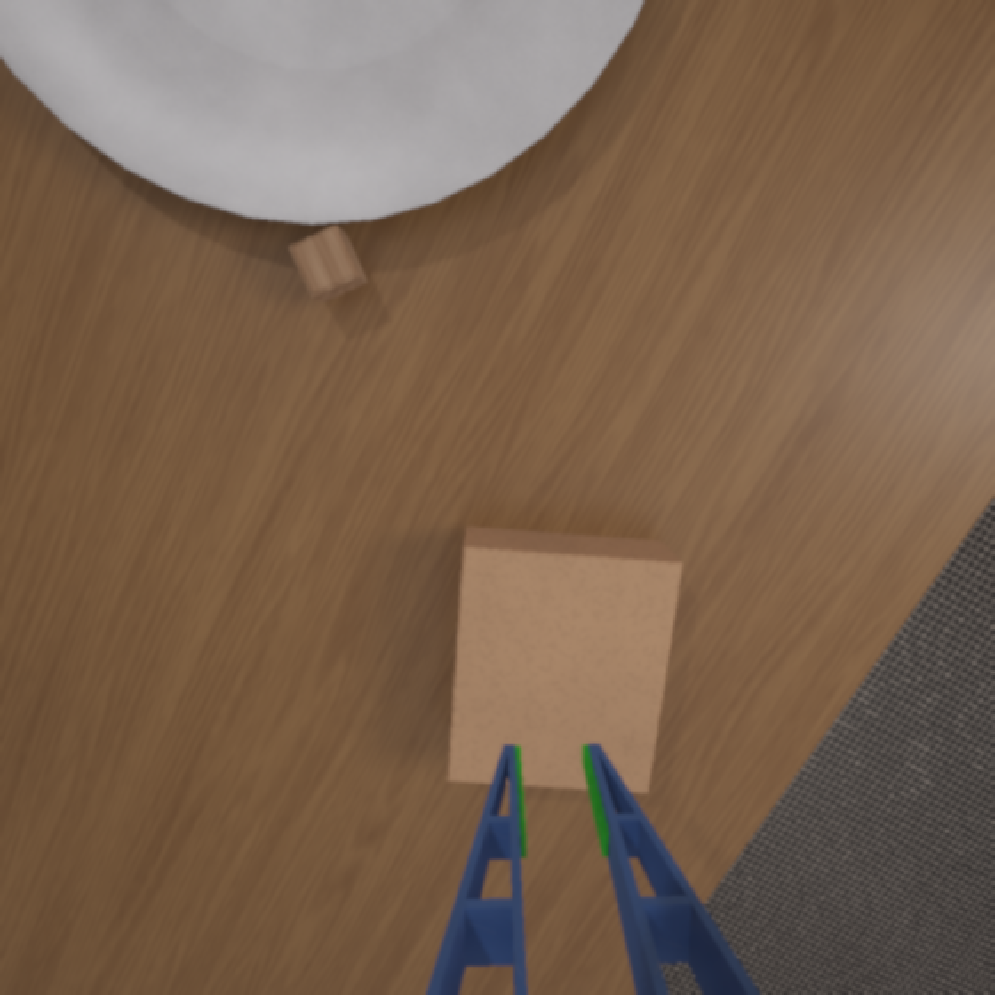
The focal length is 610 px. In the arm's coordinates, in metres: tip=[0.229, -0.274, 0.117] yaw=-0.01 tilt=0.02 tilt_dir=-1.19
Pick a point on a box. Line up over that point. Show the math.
Box: pixel (560, 654)
Where the gripper would land: (532, 627)
Offset right in the picture ≈ 0.010 m
Offset up in the picture ≈ -0.011 m
Picture right, in the arm's axes = (cos(yaw), sin(yaw)) = (cos(-0.01), sin(-0.01)) = (1.000, -0.010)
Picture up, in the arm's axes = (-sin(yaw), cos(yaw)) = (0.010, 1.000)
Move = offset right * picture right + offset up * picture up = 0.010 * (1.000, -0.010) + (-0.011) * (0.010, 1.000) = (0.010, -0.011) m
Target = tip + move = (0.229, -0.274) + (0.010, -0.011) = (0.239, -0.285) m
Distance to move = sqrt(0.010^2 + (-0.011)^2) = 0.015 m
Lined up already (within 0.02 m)? 0.015 < 0.02, so yes
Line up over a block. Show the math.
Block: pixel (327, 263)
Where the gripper would land: (532, 627)
Offset right in the picture ≈ -0.069 m
Offset up in the picture ≈ 0.131 m
Picture right, in the arm's axes = (cos(yaw), sin(yaw)) = (cos(-0.01), sin(-0.01)) = (1.000, -0.010)
Picture up, in the arm's axes = (-sin(yaw), cos(yaw)) = (0.010, 1.000)
Move = offset right * picture right + offset up * picture up = -0.069 * (1.000, -0.010) + 0.131 * (0.010, 1.000) = (-0.068, 0.132) m
Target = tip + move = (0.229, -0.274) + (-0.068, 0.132) = (0.161, -0.142) m
Distance to move = sqrt((-0.068)^2 + 0.132^2) = 0.148 m
Lined up already (within 0.02 m)? 0.148 >= 0.02, so no
